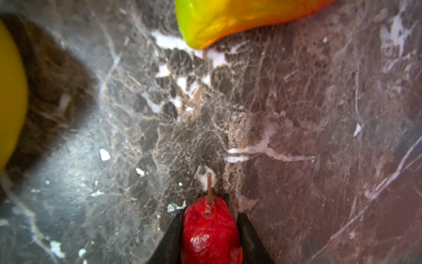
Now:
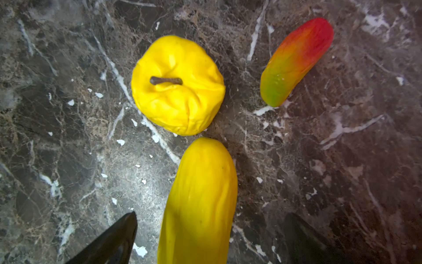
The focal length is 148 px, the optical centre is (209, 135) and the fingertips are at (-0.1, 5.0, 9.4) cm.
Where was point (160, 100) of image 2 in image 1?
out of view
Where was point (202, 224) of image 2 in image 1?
out of view
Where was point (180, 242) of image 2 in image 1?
out of view
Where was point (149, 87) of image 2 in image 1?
out of view
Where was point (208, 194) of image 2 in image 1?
out of view
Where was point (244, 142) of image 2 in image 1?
[104, 76]
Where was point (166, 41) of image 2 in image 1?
out of view
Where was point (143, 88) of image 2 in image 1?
out of view
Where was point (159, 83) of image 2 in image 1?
out of view
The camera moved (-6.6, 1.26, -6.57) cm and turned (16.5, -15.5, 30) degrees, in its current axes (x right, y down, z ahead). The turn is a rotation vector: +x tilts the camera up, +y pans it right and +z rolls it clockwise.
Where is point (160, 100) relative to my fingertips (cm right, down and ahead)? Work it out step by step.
In image 1: out of view, so can't triangulate
Depth by eye ≈ 9.2 cm
Right of the camera ≈ -3.0 cm
Down from the camera ≈ -2.0 cm
Offset = (right, down, depth) − fingertips = (-3.0, -2.0, 9.2) − (-0.1, 5.0, 9.4) = (-2.9, -7.0, -0.2) cm
Between the fingers? no
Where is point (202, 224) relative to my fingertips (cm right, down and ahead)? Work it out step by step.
In image 1: out of view, so can't triangulate
Depth by eye ≈ 9.5 cm
Right of the camera ≈ -0.5 cm
Down from the camera ≈ 5.3 cm
Offset = (right, down, depth) − fingertips = (-0.5, 5.3, 9.5) − (-0.1, 5.0, 9.4) = (-0.4, 0.3, 0.1) cm
Between the fingers? yes
